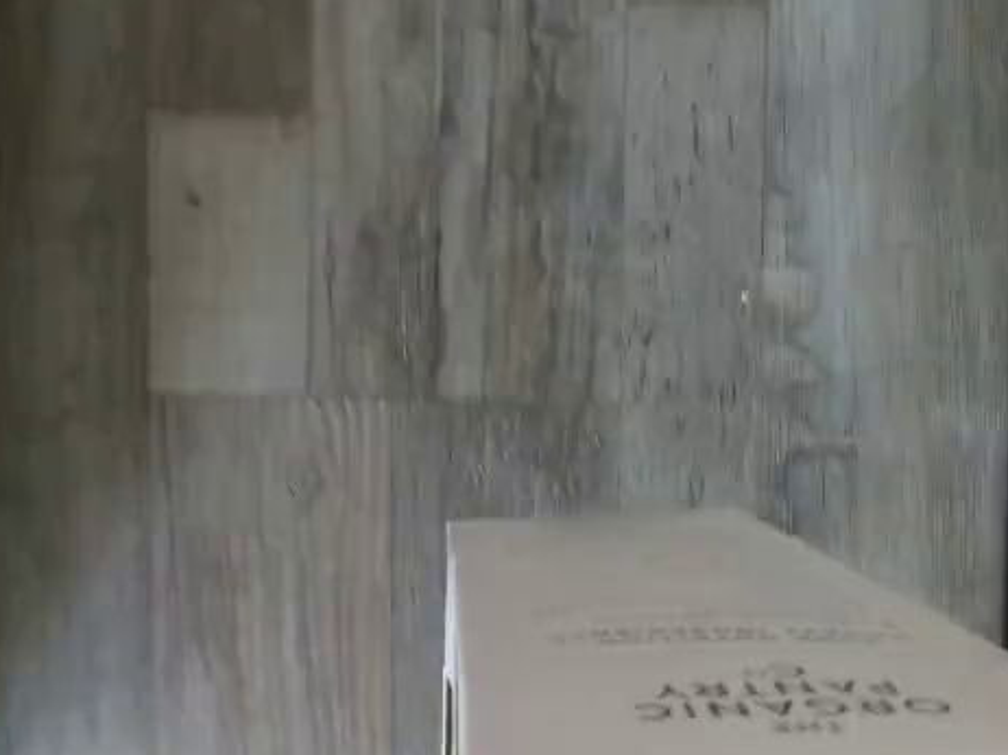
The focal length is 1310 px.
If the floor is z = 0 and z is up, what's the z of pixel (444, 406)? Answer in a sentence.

Relative to the floor, the height of pixel (444, 406) is 0.0 cm.

